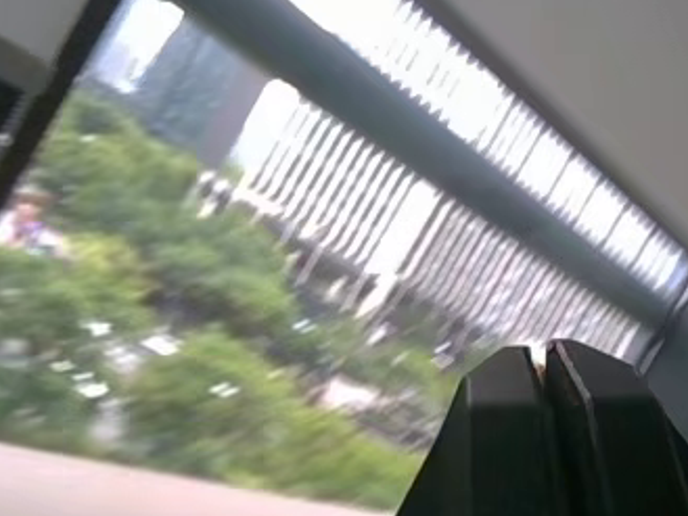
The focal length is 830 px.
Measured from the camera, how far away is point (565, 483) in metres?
0.068

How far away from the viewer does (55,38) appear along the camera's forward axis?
90.5 centimetres

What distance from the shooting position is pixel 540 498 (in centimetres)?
6.3

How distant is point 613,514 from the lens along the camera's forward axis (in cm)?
6.1

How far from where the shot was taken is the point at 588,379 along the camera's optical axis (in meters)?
0.077

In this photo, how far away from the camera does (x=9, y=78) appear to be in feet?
2.912

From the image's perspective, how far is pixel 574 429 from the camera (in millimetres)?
73

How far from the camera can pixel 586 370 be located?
79 millimetres

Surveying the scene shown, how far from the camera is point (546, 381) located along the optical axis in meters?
0.085

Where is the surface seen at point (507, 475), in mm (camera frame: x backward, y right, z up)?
(-65, 13, -18)
